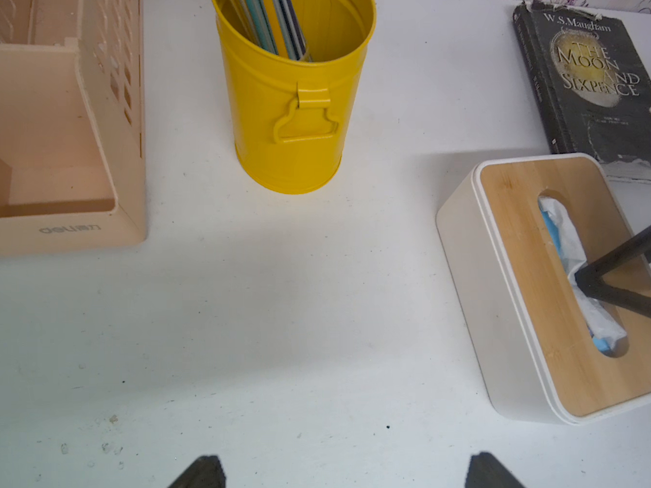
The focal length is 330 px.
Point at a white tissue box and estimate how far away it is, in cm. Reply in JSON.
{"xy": [482, 310], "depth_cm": 24.9}
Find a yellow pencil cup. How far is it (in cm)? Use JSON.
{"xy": [290, 114], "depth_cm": 18.9}
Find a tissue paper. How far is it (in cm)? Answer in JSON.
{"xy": [568, 244], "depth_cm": 23.5}
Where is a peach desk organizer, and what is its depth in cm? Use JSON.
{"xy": [13, 149], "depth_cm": 21.0}
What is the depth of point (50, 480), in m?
0.188
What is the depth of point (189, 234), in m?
0.246
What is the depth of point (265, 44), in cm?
19.2
